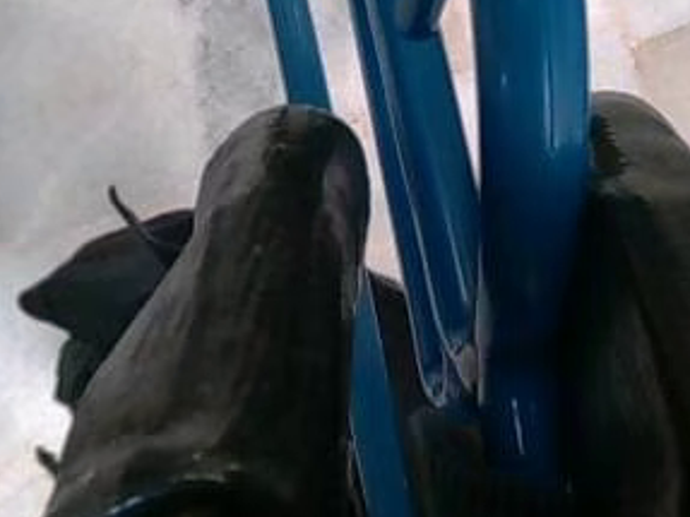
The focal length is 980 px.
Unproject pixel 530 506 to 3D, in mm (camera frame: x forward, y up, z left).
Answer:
(77, -20, -15)

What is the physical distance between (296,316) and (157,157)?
29.13 inches

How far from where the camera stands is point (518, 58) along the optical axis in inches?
2.77

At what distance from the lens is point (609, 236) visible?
0.228 feet

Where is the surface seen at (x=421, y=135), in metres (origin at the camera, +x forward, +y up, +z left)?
(0.089, 0.011, -0.007)

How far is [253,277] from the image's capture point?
0.220 feet

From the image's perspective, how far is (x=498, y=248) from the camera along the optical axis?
0.078 meters

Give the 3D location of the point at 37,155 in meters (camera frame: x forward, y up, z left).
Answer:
(0.762, 0.079, 0.233)

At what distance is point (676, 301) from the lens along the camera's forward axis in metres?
0.062

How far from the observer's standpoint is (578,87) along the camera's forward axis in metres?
0.071

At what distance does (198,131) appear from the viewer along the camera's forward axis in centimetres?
79.2

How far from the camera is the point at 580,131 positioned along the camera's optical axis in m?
0.072

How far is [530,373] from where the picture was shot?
0.081m

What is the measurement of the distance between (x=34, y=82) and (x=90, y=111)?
0.044m
